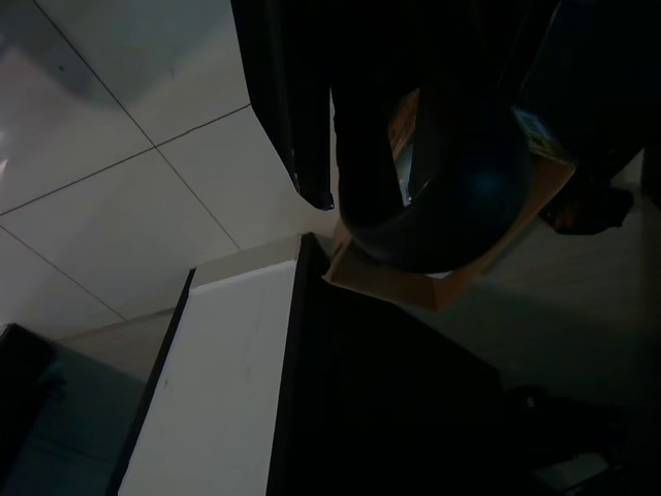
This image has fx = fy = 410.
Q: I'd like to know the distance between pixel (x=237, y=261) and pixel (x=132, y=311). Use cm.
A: Best guess: 39.5 cm.
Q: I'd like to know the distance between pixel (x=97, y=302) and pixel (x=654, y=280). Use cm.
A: Best guess: 138.7 cm.
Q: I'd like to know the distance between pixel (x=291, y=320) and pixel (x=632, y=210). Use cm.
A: Best guess: 72.0 cm.
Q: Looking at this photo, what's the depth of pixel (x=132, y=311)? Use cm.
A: The camera is 109.5 cm from pixel (x=132, y=311).
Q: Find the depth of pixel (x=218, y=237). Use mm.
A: Its depth is about 909 mm.
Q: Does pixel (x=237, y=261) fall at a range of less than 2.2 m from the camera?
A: yes
